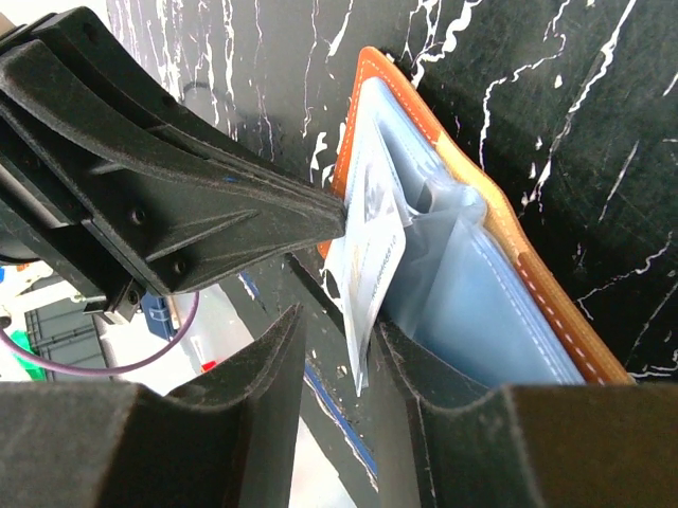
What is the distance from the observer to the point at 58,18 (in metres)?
0.134

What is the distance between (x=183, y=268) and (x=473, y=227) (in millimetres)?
128

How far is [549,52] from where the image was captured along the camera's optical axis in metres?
0.099

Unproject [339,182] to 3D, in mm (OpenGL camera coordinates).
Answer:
(0, 34, -185)

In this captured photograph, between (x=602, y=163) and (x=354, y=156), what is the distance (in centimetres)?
7.5

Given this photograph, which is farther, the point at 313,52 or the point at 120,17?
the point at 120,17

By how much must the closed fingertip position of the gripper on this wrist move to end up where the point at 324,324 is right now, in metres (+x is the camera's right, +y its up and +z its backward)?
(-0.008, -0.021, -0.104)

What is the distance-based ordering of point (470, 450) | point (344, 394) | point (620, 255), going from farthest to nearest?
point (344, 394) > point (620, 255) > point (470, 450)

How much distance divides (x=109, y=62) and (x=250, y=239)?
3.17 inches

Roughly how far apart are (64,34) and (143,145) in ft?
0.133

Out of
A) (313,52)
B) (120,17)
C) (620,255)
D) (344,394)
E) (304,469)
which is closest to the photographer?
(620,255)

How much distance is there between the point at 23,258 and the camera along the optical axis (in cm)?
16.8

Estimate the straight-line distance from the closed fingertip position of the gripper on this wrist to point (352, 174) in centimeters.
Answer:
5.0

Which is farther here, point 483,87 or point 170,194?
point 170,194

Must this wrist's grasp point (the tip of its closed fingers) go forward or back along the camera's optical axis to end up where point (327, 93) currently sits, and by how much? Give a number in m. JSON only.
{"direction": "forward", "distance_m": 0.029}

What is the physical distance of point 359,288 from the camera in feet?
0.455

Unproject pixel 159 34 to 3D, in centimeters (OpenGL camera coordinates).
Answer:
(-15.7, 19.6, -35.9)

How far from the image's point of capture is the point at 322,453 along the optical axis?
0.304 meters

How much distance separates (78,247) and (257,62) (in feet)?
0.439

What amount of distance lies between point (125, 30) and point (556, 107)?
0.513 m

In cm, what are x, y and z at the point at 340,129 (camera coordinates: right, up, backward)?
(0.0, 5.5, -17.8)

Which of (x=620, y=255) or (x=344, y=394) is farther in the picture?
(x=344, y=394)

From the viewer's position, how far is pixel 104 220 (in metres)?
0.146

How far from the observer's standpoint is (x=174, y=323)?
2.374 feet

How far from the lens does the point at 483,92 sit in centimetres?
11.7

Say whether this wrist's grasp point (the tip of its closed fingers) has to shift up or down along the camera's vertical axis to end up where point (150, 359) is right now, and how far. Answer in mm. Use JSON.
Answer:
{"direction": "down", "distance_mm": 82}

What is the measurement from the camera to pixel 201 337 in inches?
23.24
